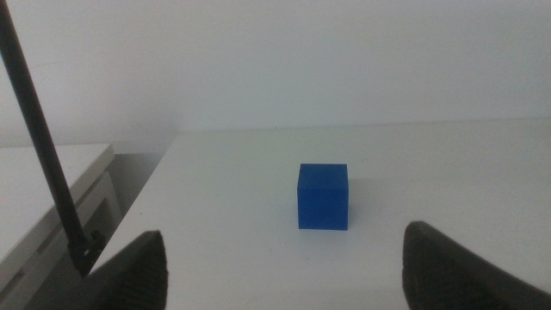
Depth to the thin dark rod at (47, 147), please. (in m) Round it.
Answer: 0.42 m
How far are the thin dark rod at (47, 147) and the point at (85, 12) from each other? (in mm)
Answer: 266 mm
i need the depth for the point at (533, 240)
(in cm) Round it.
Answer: 37 cm
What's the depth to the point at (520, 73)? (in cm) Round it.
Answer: 59 cm
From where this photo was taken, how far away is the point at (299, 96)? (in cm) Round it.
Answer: 63 cm
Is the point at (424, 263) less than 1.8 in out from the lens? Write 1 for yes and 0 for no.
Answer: 0
